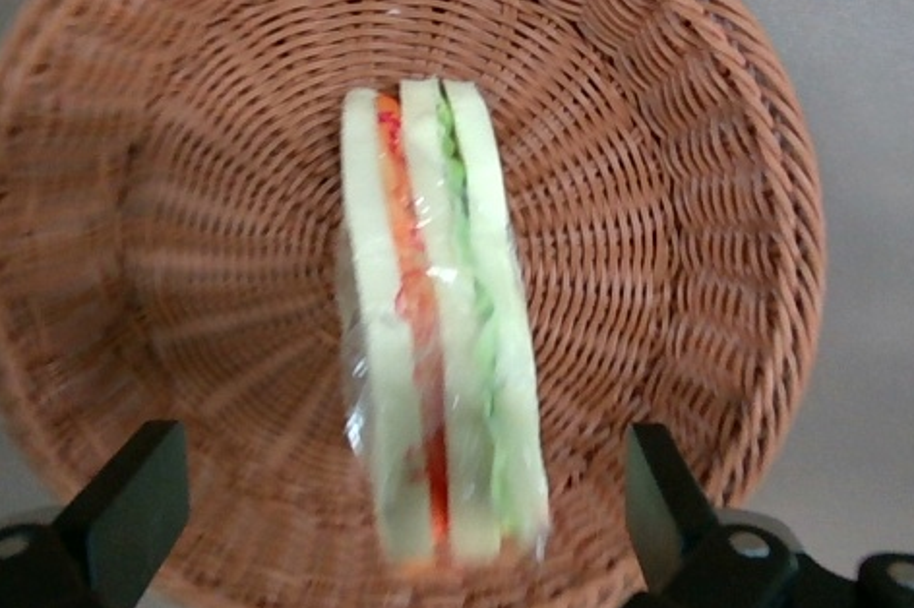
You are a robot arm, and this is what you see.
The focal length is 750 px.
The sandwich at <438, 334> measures 5 centimeters across.
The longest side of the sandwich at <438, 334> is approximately 15 centimeters.
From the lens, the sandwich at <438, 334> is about 21 centimeters away.
